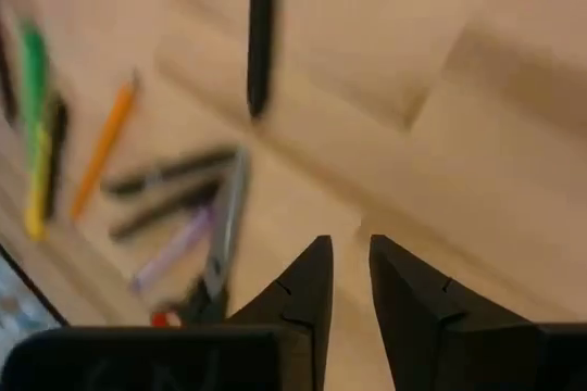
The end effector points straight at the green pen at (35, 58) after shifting 23.2 centimetres to the left and 6.1 centimetres up.
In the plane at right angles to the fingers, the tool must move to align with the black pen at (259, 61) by 4.2 centimetres to the left and 5.7 centimetres up.
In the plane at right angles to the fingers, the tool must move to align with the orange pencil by 13.9 centimetres to the left and 3.8 centimetres up.
